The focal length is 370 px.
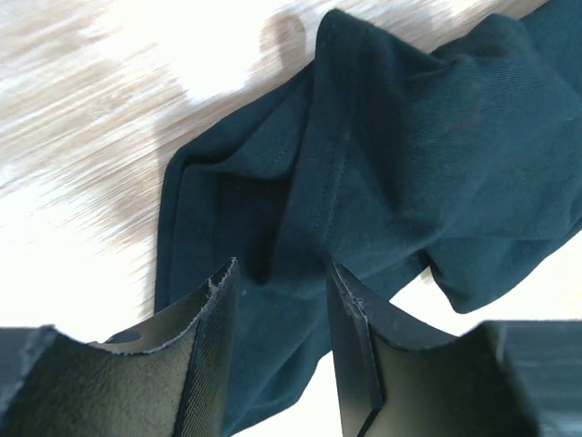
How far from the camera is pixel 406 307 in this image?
270 mm

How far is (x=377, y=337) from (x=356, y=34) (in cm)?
11.0

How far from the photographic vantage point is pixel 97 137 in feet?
0.460

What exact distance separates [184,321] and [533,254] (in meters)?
0.250

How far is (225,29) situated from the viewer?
0.147m

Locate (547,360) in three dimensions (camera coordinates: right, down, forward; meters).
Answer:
(0.023, 0.013, 0.032)

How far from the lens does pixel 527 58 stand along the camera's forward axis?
134mm

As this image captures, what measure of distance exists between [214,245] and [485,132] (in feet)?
0.391

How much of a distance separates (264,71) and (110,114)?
6.6cm

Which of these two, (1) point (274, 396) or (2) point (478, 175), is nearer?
(2) point (478, 175)

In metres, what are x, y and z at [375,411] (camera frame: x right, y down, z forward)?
(0.016, 0.036, 0.067)

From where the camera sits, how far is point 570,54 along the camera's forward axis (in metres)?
0.199

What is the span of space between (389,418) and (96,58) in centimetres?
14.4

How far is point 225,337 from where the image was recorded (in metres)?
0.111

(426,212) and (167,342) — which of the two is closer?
(167,342)

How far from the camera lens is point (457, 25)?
7.81 inches

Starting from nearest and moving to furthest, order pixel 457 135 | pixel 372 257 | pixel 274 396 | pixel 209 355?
1. pixel 209 355
2. pixel 457 135
3. pixel 372 257
4. pixel 274 396

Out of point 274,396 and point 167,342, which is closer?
point 167,342

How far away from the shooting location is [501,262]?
23.4 centimetres

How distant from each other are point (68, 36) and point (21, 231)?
7.4 cm

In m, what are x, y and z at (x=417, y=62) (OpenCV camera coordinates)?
(0.044, -0.055, 0.128)

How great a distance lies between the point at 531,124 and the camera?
5.45 inches

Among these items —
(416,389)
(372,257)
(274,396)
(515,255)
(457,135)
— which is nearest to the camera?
(416,389)
